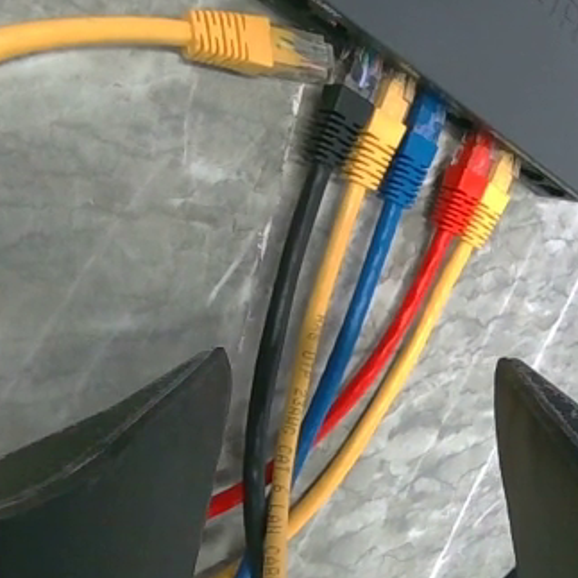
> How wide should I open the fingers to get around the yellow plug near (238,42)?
1.4 centimetres
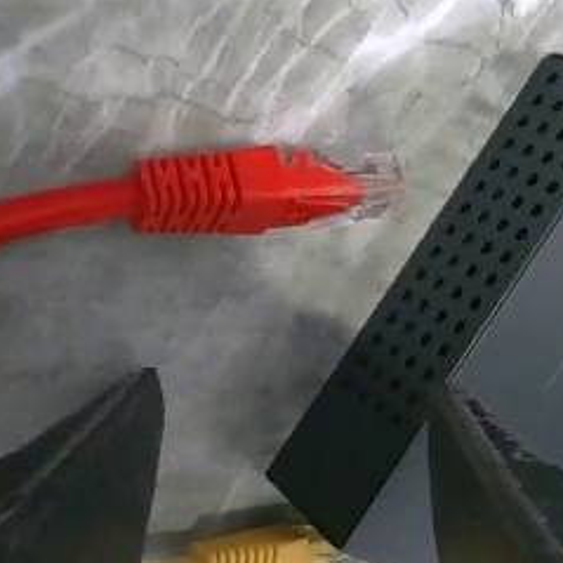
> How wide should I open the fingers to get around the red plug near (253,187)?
1.2 centimetres
